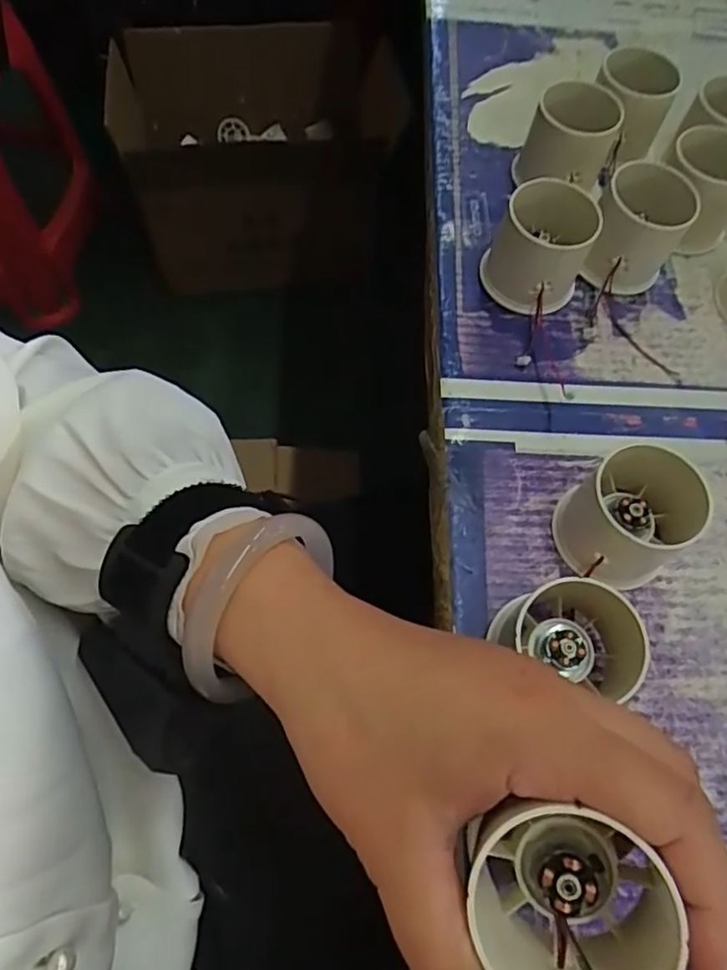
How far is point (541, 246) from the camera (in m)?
0.338
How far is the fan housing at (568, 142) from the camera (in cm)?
39.9
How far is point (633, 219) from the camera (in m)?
0.347
